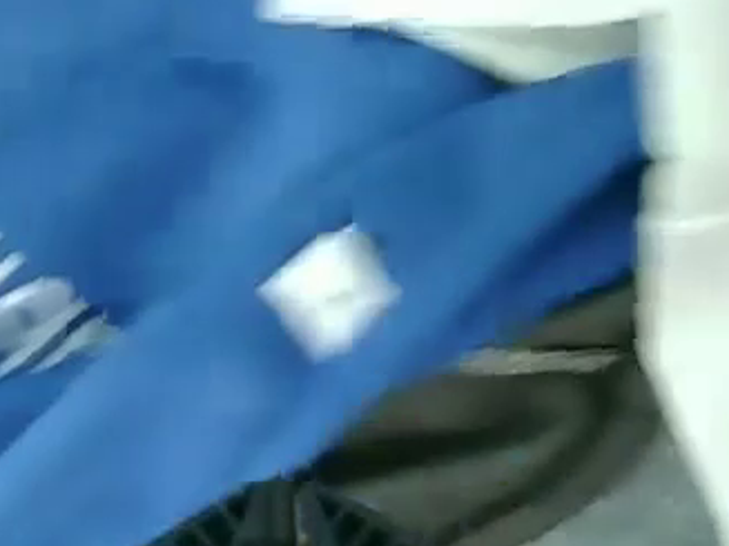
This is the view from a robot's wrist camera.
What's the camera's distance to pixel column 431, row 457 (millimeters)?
Pixel column 431, row 457 lies at roughly 203 millimetres from the camera.
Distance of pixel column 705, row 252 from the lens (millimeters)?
The distance from the camera to pixel column 705, row 252 comes out to 189 millimetres.
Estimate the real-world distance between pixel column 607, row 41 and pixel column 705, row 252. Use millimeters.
The direct distance between pixel column 607, row 41 and pixel column 705, row 252 works out to 43 millimetres.
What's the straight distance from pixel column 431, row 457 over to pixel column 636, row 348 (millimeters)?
Between pixel column 431, row 457 and pixel column 636, row 348, the distance is 46 millimetres.
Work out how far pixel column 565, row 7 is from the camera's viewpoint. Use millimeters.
The distance from the camera to pixel column 565, row 7 comes out to 189 millimetres.
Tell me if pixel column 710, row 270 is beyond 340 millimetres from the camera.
no
